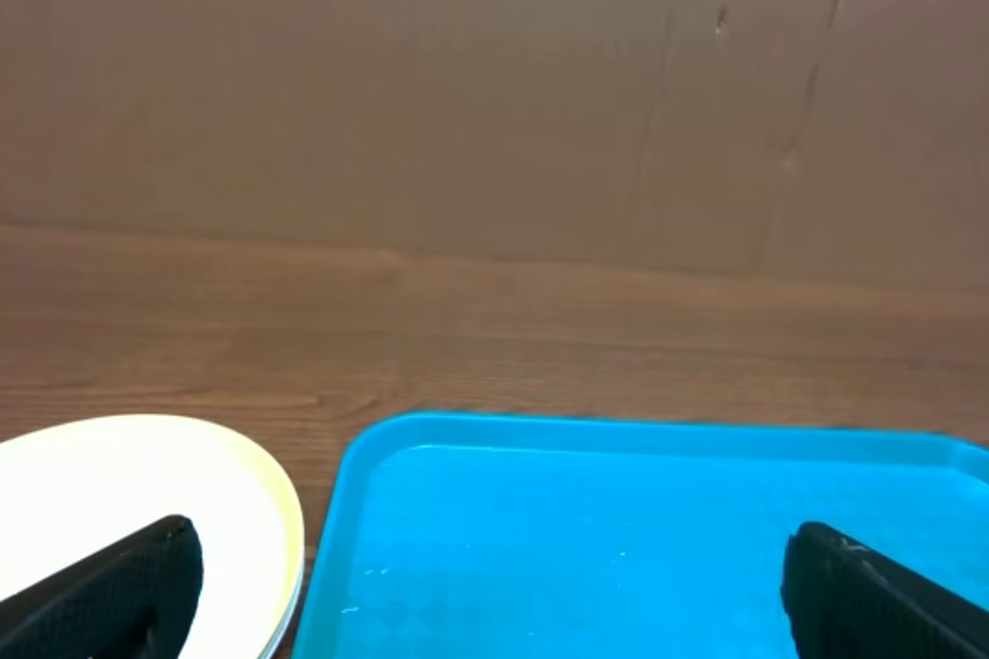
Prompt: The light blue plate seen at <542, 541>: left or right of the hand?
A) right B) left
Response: A)

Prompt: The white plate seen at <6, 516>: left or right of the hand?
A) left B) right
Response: A)

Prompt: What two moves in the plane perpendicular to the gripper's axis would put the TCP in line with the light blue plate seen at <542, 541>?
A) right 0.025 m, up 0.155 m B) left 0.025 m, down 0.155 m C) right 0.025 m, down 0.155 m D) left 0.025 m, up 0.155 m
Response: C)

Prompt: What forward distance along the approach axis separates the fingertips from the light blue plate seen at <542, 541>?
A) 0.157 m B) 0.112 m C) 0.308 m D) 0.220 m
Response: A)

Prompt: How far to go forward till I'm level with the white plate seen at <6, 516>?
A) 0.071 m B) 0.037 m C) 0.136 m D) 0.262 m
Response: C)

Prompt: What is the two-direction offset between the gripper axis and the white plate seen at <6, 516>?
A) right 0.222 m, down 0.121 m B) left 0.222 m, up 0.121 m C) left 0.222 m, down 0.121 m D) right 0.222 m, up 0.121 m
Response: C)

